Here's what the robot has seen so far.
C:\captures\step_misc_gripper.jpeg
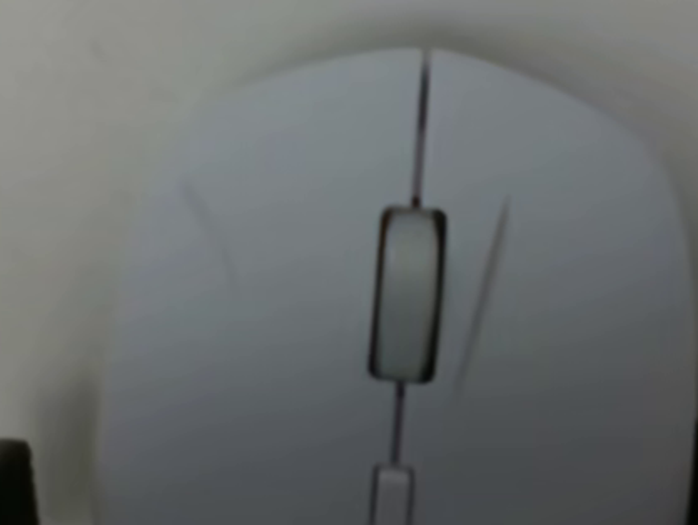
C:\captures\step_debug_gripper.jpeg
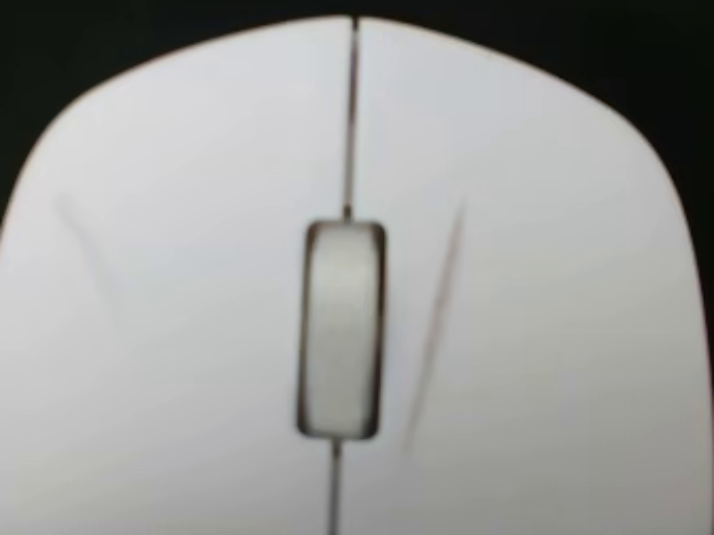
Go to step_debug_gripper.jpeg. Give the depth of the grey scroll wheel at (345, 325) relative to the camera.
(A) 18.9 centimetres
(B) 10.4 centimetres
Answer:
(B)
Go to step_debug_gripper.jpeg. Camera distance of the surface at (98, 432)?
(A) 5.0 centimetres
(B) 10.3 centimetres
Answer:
(B)
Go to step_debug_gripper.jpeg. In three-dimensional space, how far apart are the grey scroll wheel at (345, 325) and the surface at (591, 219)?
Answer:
2.2 centimetres
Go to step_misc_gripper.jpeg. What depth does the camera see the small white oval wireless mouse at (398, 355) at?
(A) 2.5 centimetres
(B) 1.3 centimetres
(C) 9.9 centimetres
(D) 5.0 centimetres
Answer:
(C)
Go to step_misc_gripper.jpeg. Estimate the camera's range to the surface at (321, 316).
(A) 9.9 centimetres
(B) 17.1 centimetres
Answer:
(A)
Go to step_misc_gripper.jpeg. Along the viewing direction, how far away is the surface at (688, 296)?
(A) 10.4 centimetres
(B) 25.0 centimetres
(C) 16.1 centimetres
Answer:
(A)
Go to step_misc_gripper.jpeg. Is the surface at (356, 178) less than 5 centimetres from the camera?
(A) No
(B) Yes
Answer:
(A)
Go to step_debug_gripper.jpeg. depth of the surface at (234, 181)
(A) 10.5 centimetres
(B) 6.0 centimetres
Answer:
(A)
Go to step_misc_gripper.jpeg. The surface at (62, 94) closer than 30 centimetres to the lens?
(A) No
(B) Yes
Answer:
(B)
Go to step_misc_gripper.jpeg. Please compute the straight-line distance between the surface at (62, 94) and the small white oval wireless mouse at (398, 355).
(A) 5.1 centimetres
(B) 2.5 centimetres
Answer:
(A)
